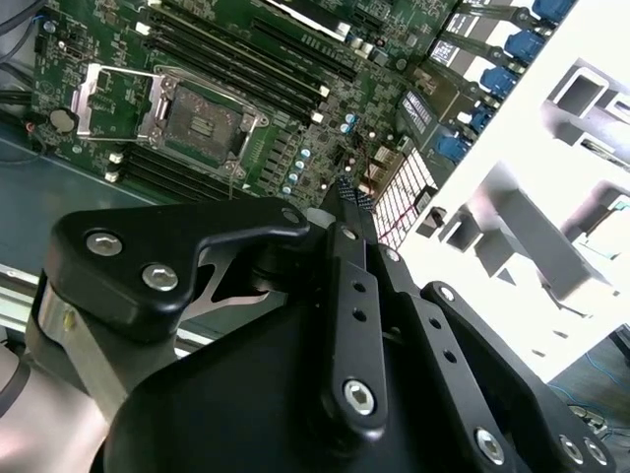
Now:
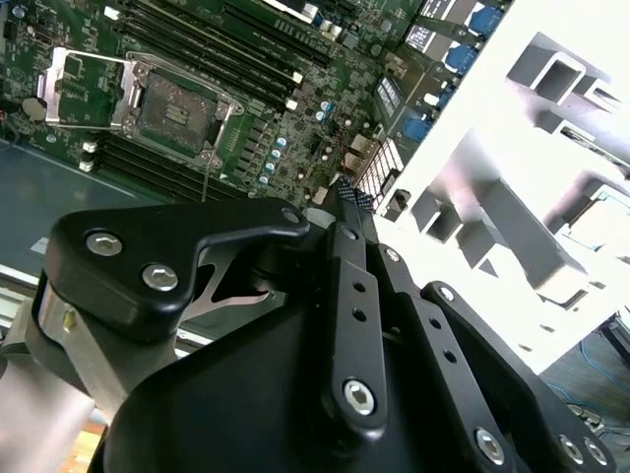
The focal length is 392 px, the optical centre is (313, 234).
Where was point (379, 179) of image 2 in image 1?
[406, 192]
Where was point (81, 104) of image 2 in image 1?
[107, 116]
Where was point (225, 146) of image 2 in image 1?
[249, 157]
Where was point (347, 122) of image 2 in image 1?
[371, 134]
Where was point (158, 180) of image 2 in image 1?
[182, 190]
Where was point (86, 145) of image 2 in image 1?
[112, 156]
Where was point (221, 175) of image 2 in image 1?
[244, 186]
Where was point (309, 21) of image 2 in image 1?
[342, 39]
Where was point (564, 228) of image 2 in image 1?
[581, 237]
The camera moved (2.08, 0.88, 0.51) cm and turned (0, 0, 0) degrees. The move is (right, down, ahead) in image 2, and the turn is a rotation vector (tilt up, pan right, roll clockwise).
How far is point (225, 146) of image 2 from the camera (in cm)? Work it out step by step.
Match in image 1: (249, 157)
Lens distortion: small
Without the rotation = (249, 157) rotated by (0, 0, 0) degrees = (249, 157)
Shift in x = 249 − 225 = 24 px
Pixels from centre = 249 − 313 = -64 px
Depth = (focal length × move right − pixels from centre × move ahead) ÷ shift = (392 × 2.08 − (-64) × 0.51) ÷ 24 = (815.36 − (-32.64)) ÷ 24 = 848 ÷ 24 = 35.3 cm
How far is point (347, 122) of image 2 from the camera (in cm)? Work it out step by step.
Match in image 1: (371, 134)
Lens distortion: small
Without the rotation = (371, 134) rotated by (0, 0, 0) degrees = (371, 134)
Shift in x = 371 − 347 = 24 px
Pixels from centre = 371 − 313 = 58 px
Depth = (focal length × move right − pixels from centre × move ahead) ÷ shift = (392 × 2.08 − 58 × 0.51) ÷ 24 = (815.36 − 29.58) ÷ 24 = 785.78 ÷ 24 = 32.7 cm
